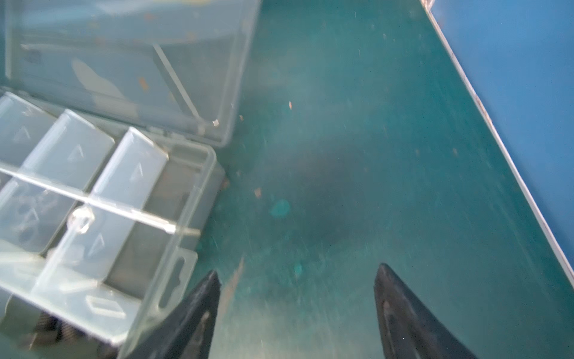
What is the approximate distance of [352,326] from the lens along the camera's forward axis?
16.4cm

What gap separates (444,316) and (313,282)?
107mm

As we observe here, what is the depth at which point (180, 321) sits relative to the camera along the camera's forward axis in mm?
74

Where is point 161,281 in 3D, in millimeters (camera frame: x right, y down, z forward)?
(-86, 70, 139)

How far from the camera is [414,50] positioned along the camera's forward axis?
26.8cm

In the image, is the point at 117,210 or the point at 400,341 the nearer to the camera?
the point at 400,341

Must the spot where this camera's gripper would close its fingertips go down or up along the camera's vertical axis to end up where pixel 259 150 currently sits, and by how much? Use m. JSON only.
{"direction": "up", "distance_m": 0.075}

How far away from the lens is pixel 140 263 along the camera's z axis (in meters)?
0.188

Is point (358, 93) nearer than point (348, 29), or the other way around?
point (358, 93)

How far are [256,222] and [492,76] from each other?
0.302 metres

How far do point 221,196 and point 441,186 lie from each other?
0.734ft

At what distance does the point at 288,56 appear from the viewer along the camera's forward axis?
27.2 centimetres

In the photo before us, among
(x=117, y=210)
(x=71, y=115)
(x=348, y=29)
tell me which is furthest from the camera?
(x=348, y=29)

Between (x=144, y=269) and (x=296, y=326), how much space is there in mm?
145

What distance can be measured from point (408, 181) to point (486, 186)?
0.075m

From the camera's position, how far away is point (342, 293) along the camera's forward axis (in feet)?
0.569

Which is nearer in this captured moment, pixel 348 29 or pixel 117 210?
pixel 117 210

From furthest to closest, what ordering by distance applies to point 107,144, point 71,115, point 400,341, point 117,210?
point 107,144
point 71,115
point 117,210
point 400,341

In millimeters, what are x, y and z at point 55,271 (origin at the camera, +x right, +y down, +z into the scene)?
(-161, 65, 141)

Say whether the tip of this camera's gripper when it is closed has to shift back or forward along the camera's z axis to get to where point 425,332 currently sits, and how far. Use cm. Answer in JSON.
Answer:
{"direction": "back", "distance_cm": 3.1}

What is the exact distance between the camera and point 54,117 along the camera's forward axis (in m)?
0.215

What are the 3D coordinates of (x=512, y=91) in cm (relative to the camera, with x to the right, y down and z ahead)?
(24.0, -8.0, 21.2)

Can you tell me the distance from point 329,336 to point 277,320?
0.141 feet

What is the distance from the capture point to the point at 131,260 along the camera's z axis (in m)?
0.189

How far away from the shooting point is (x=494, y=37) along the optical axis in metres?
0.224

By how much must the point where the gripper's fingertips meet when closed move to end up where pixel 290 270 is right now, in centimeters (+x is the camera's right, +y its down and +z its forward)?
(0.4, 3.1, 8.7)

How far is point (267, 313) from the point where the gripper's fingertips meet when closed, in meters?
0.098
